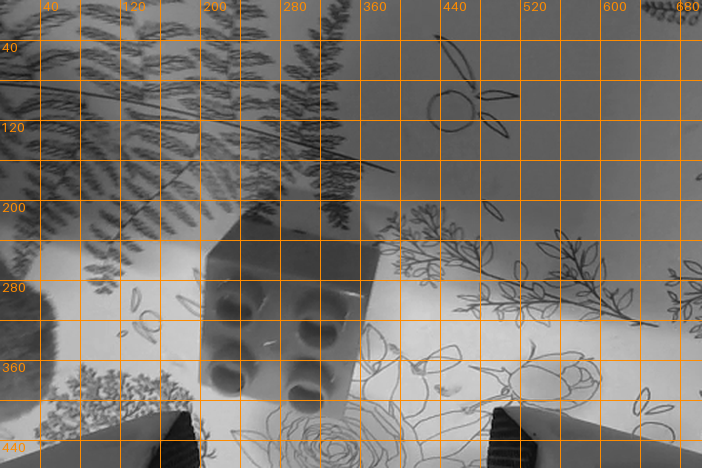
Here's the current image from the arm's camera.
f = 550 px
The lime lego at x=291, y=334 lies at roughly 104 mm from the camera.
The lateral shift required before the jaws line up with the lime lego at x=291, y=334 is 10 mm to the left.
